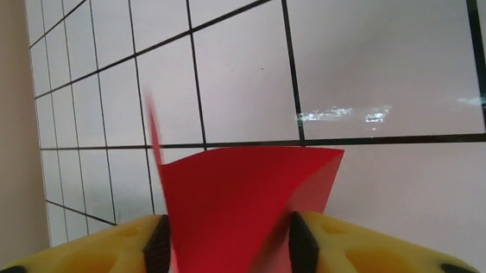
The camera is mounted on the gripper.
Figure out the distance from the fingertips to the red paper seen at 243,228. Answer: The red paper seen at 243,228 is 0.6 centimetres away.
